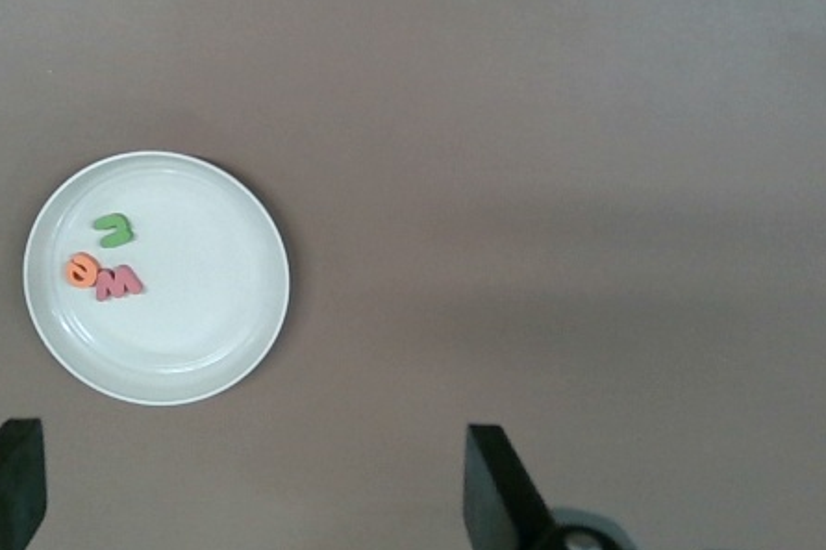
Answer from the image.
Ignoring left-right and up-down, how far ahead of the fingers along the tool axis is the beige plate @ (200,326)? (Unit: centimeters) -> 38.9
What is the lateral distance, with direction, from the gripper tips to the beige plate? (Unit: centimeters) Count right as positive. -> -7.0
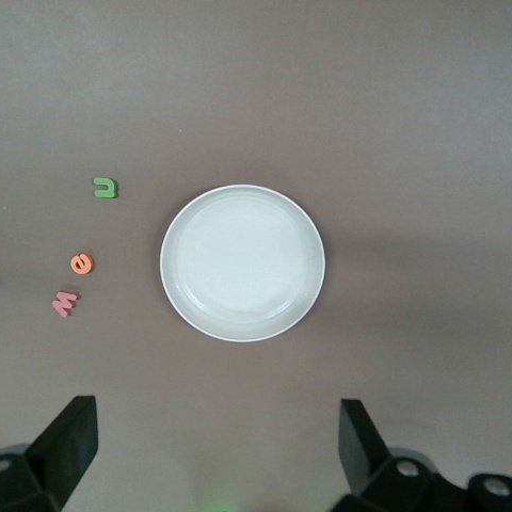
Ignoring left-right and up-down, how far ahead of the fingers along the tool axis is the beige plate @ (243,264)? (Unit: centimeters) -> 35.6
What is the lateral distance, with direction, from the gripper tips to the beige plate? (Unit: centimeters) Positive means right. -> +0.7
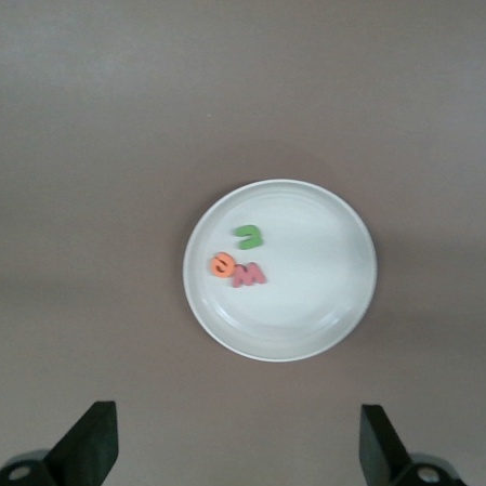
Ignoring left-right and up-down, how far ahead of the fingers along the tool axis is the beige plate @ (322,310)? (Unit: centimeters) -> 30.0
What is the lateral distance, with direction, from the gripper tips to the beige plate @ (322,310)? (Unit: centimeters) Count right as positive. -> +7.1
